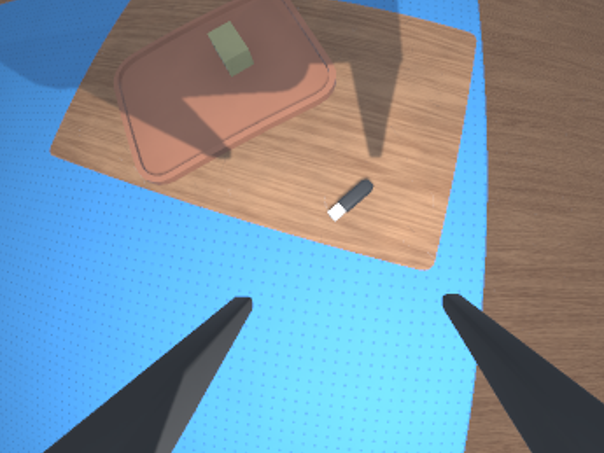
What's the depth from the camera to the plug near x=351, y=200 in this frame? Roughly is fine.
39 cm.

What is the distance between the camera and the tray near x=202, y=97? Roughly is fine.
44 cm.

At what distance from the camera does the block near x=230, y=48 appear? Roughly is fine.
41 cm.

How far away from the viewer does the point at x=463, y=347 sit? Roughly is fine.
36 cm.

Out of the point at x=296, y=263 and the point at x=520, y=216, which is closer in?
The point at x=296, y=263.

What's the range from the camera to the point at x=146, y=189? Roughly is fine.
43 cm.

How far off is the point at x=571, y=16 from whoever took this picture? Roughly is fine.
137 cm.

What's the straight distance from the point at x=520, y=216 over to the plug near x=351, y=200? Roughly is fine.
114 cm.

